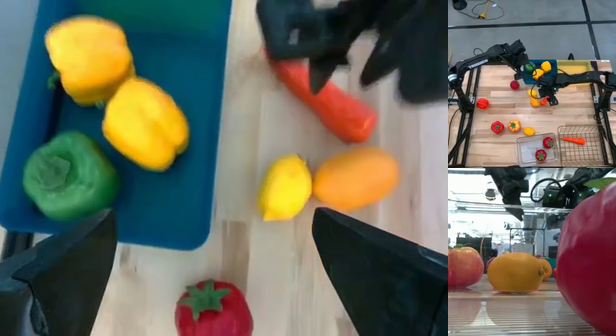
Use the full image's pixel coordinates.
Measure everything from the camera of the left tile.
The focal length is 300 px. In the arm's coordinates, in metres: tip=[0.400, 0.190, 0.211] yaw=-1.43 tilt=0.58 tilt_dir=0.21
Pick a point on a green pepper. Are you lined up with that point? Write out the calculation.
Green pepper: pixel (68, 175)
Spot straight below the gripper: (209, 234)
Offset right in the picture ≈ -0.116 m
Offset up in the picture ≈ 0.047 m
Picture right, in the arm's axes = (cos(yaw), sin(yaw)) = (cos(-1.43), sin(-1.43)) = (0.140, -0.990)
Picture up, in the arm's axes = (-sin(yaw), cos(yaw)) = (0.990, 0.140)
Move = offset right × picture right + offset up × picture up = -0.116 × (0.140, -0.990) + 0.047 × (0.990, 0.140) = (0.030, 0.121) m
New position = tip + move = (0.400, 0.190) + (0.030, 0.121) = (0.430, 0.311) m
Length of the move = √(0.030² + 0.121²) = 0.125 m
Lined up (within 0.02 m)? 0.125 ≥ 0.02, so no
